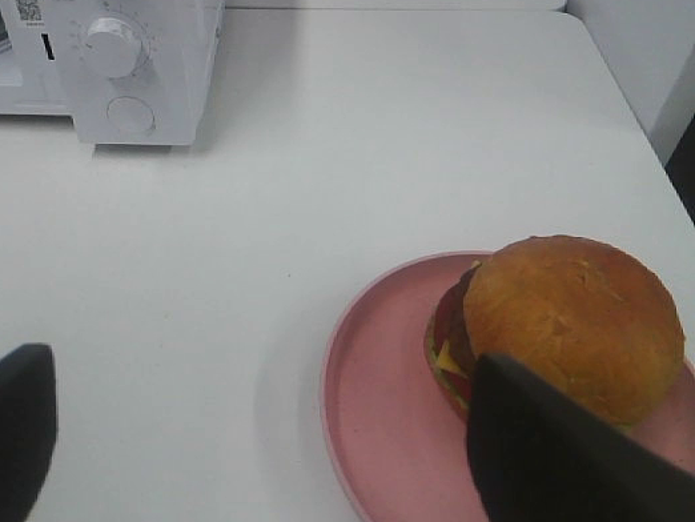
Along the approach axis only, how far from the fingertips to the smooth pink plate seen at 376,393?
1) 8.2 inches
2) 12.8 inches
1) 8.2 inches
How far is the smooth pink plate seen at 376,393 displaced sideways from the gripper fingers?
1) left: 2.5 inches
2) right: 2.5 inches
2) right: 2.5 inches
